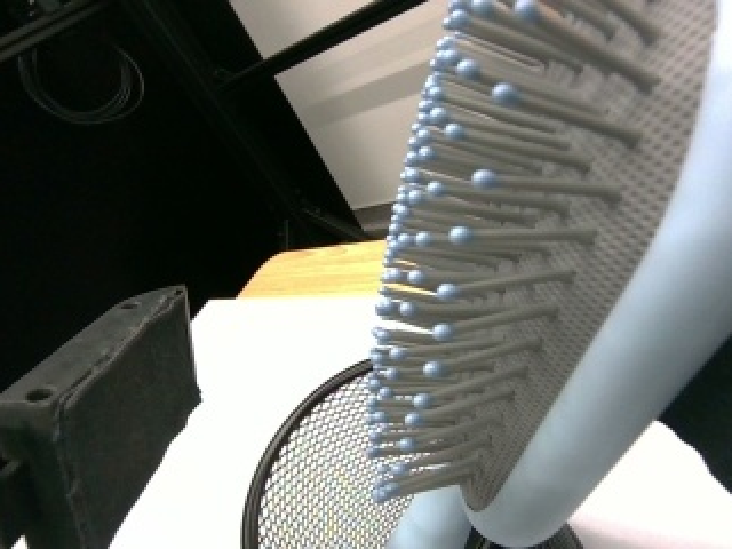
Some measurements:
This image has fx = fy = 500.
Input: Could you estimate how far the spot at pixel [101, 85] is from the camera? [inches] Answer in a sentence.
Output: From the lens, the spot at pixel [101, 85] is about 49.2 inches away.
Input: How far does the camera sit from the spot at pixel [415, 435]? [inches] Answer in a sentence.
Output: Measured from the camera, the spot at pixel [415, 435] is 2.9 inches away.
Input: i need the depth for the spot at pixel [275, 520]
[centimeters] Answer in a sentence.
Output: The spot at pixel [275, 520] sits 15.7 centimeters from the camera.
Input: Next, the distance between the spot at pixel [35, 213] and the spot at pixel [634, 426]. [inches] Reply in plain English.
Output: Straight-line distance, the spot at pixel [35, 213] to the spot at pixel [634, 426]: 52.8 inches.
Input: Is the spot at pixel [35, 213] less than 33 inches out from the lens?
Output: No
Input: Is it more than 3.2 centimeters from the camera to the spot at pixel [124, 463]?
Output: Yes
